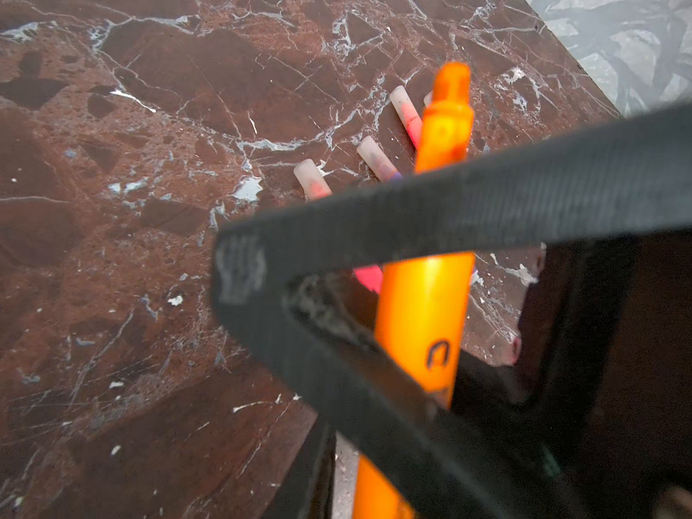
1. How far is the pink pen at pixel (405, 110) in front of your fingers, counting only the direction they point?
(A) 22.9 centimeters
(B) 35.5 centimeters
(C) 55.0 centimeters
A
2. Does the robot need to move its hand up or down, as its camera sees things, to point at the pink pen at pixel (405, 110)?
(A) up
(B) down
A
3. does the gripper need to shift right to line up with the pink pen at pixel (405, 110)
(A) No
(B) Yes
B
